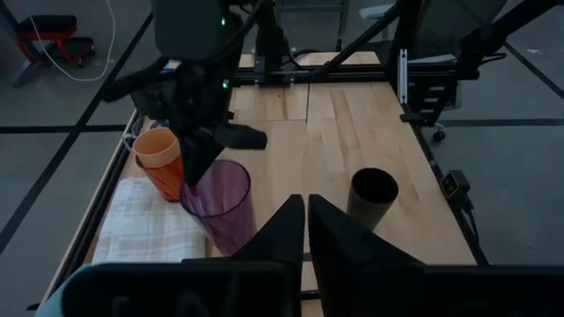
**Question:** gripper has to go left to reach the orange cup at x=160, y=162?
**Answer:** yep

